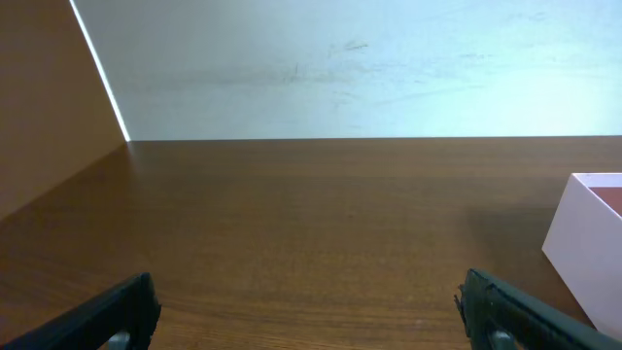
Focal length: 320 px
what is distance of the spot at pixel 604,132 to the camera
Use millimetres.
548
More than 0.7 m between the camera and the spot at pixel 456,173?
No.
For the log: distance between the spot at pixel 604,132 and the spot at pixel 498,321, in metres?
0.672
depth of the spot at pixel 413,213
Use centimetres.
40.4
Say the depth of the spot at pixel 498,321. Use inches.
3.1
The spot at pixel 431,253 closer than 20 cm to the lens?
No.
